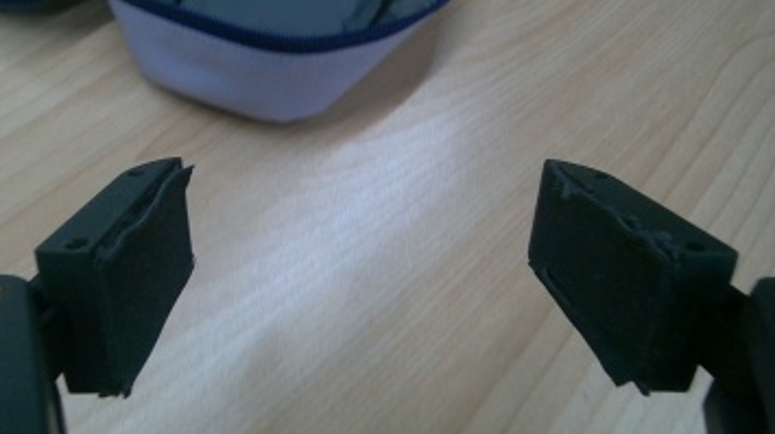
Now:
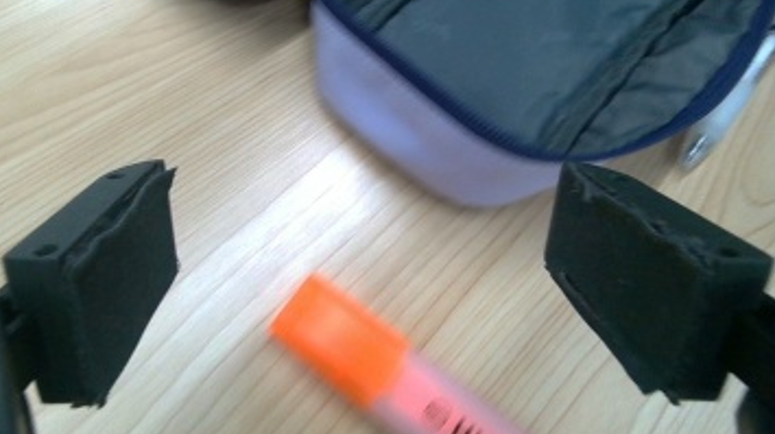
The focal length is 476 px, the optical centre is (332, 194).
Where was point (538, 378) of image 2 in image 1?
out of view
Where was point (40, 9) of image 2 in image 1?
hidden
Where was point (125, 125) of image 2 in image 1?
[259, 358]
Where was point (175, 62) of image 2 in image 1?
[304, 268]
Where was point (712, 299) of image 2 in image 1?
on the gripper
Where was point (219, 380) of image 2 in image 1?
out of view
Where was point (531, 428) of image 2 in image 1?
out of view
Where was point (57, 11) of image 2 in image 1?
hidden
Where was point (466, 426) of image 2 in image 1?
out of view
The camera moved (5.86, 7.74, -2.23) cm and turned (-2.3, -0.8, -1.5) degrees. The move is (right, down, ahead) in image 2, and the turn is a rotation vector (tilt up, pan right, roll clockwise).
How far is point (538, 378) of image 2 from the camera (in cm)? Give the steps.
Match in image 1: out of view, so can't triangulate
Estimated depth ≈ 16.0 cm
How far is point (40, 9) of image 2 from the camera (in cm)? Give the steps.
Match in image 1: hidden, so can't triangulate
Estimated depth ≈ 21.0 cm
